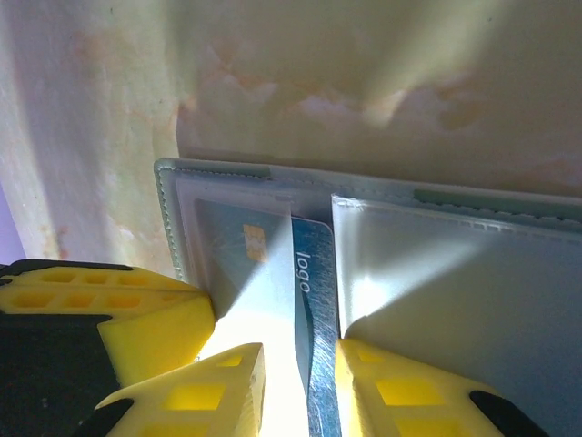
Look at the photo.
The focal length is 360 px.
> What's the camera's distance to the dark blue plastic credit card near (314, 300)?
9.0 centimeters
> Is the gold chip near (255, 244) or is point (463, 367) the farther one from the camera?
The gold chip near (255, 244)
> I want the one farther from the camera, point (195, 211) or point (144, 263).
Point (144, 263)
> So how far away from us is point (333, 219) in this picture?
8.1 centimeters
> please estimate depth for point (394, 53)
6.9 centimeters
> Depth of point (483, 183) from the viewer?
6.4 centimeters
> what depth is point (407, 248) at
7.2 centimeters
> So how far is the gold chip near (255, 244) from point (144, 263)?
11.6 centimeters
